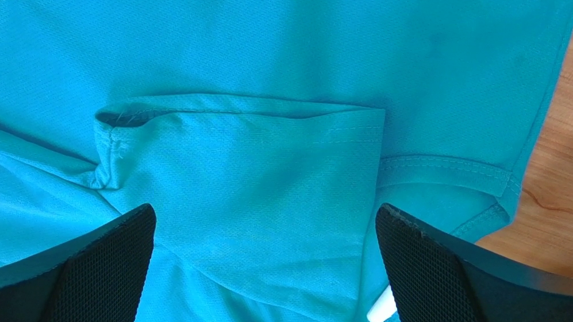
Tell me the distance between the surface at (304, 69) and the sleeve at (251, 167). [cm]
Around 6.0 centimeters

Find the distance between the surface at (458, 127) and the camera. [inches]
Around 7.4 inches

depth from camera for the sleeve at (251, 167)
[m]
Around 0.203 meters

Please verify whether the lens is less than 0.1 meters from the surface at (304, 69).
No

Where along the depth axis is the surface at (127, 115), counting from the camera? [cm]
Around 19.8 centimeters

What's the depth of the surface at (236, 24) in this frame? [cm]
Around 17.9 centimeters

